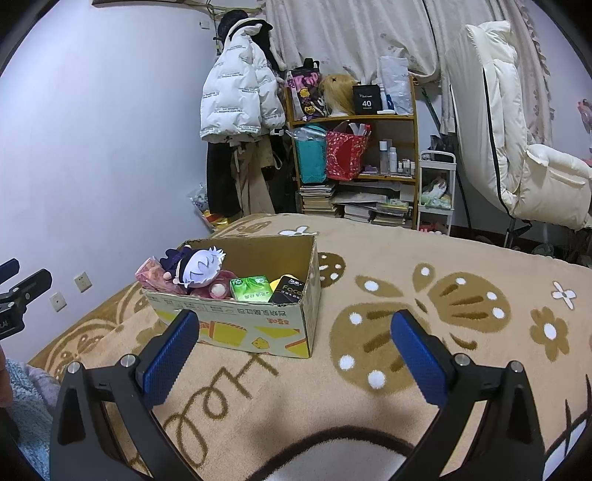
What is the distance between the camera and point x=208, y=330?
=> about 28.9 cm
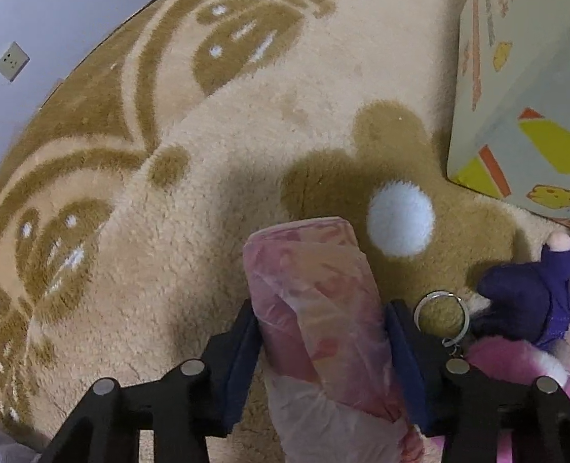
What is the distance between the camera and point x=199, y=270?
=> about 13.3 cm
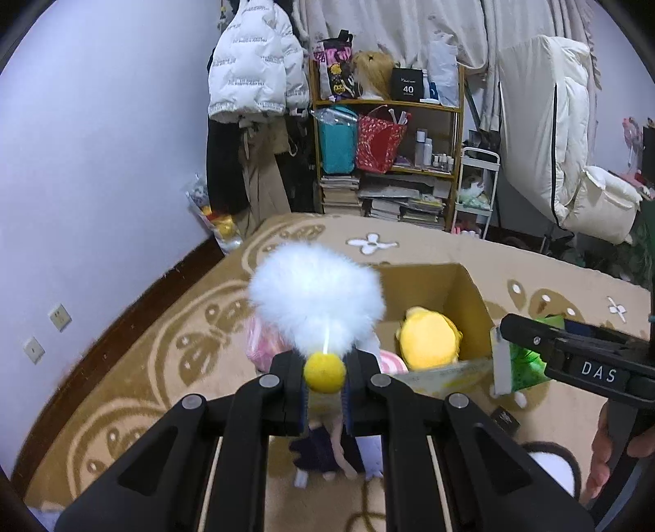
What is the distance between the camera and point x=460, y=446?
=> about 4.6 cm
